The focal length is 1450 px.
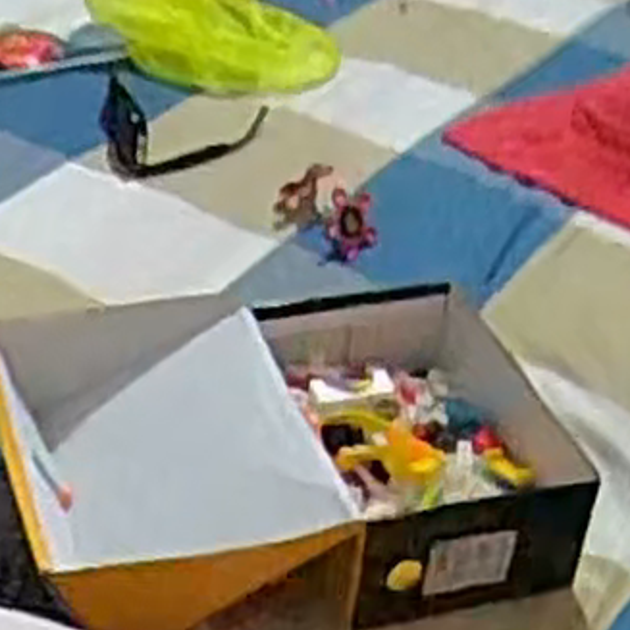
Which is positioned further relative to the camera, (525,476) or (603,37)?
(603,37)

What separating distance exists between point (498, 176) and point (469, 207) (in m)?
0.056

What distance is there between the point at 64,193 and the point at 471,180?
30.9 centimetres

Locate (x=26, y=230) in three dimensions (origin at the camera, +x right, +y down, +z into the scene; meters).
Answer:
(-0.207, -0.061, 1.046)

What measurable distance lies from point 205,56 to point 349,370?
1.498 feet

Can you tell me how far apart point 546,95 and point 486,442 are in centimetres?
50.0

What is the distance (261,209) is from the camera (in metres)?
1.113

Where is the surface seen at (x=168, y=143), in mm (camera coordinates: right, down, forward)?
(-114, -134, 1132)

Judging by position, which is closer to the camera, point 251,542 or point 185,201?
point 251,542

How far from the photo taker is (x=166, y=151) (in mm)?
1130

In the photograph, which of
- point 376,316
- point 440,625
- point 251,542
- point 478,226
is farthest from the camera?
point 478,226

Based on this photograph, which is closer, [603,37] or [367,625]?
[367,625]

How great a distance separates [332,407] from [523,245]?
31.2cm

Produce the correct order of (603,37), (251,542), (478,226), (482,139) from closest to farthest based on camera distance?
(251,542), (478,226), (482,139), (603,37)

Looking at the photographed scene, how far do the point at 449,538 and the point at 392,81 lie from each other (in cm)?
59.3

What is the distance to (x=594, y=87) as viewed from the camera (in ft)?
4.102

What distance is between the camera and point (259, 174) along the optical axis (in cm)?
112.4

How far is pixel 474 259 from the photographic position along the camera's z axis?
1.079 meters

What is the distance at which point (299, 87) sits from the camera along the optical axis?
1264 millimetres

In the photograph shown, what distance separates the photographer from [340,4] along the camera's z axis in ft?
4.544

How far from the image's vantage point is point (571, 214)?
110.0cm

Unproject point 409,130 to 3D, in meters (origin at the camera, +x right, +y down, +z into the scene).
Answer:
(0.079, -0.155, 1.203)

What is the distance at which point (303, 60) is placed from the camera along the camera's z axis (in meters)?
1.296
